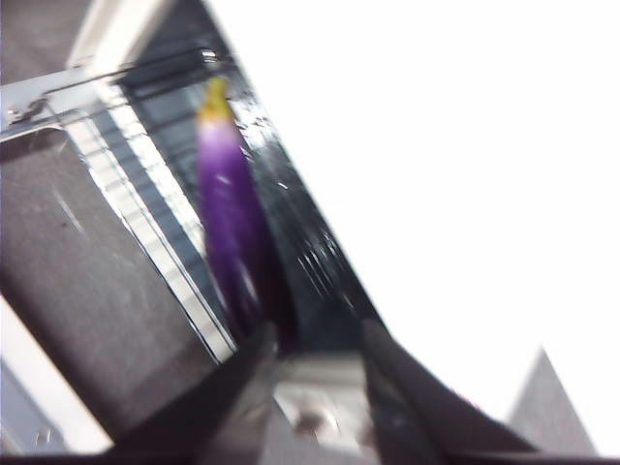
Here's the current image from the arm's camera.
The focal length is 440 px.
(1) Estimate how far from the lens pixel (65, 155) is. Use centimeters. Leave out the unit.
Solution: 33.6
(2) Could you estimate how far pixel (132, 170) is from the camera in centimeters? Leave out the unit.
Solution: 35.3
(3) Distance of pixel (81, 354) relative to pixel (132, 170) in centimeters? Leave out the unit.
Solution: 14.4
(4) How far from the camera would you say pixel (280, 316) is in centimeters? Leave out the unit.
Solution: 31.7
